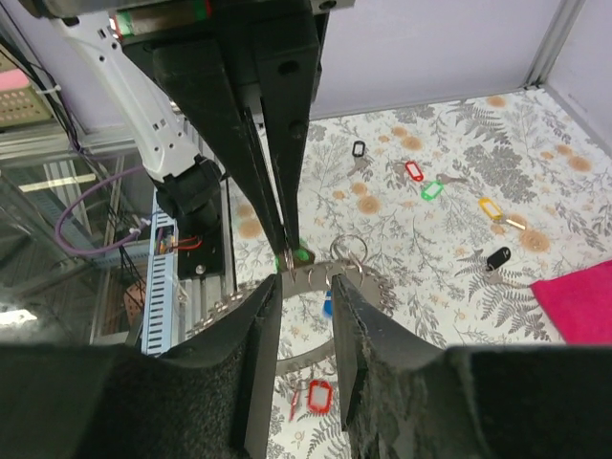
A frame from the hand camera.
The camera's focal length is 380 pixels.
1. teleop here, will the red tag @ (319, 392) fit between the pads at 10 millimeters open?
No
2. At what distance from the camera does the black tag @ (500, 257) appear?
The depth is 557 millimeters.
